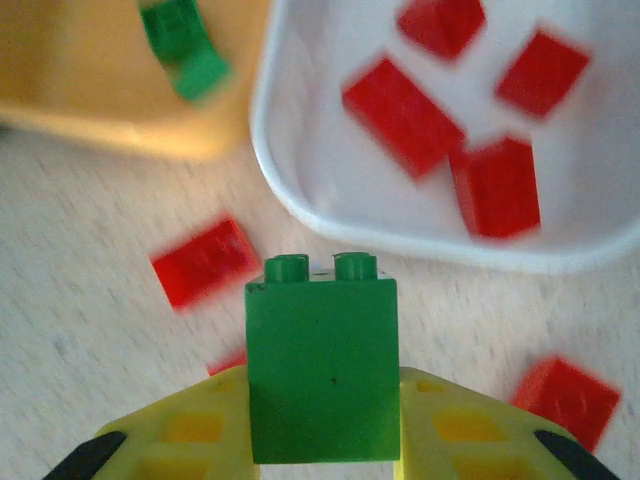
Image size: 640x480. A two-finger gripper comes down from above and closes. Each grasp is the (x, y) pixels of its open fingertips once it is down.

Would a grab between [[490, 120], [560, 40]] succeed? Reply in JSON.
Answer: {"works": true}

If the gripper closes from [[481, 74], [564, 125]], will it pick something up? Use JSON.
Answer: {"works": true}

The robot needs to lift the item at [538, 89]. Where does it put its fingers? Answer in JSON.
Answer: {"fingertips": [[486, 129], [560, 30]]}

